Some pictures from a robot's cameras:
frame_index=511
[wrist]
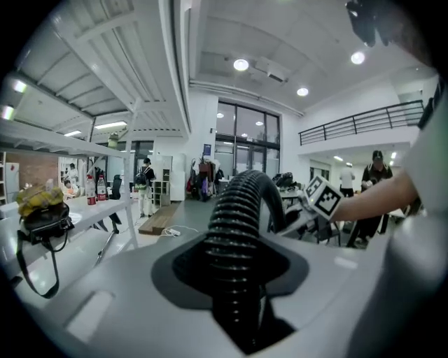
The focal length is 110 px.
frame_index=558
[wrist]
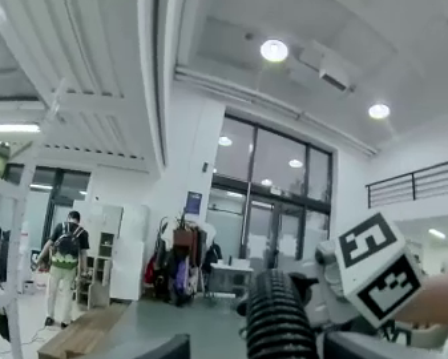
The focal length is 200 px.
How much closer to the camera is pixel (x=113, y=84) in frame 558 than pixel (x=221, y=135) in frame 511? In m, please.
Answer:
2.21 m.
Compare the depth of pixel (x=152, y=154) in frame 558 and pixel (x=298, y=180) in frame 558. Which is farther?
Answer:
Pixel (x=298, y=180) in frame 558.
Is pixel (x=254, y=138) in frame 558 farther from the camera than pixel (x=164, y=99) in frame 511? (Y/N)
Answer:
Y.
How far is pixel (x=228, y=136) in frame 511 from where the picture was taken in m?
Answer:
4.49 m.
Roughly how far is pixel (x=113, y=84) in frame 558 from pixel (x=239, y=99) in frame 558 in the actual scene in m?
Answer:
3.32 m.
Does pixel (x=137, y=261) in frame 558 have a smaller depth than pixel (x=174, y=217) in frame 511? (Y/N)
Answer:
N.
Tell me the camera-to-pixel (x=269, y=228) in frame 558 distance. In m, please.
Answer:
4.65 m.
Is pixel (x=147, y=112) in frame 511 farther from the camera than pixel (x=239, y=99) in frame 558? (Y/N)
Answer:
N.
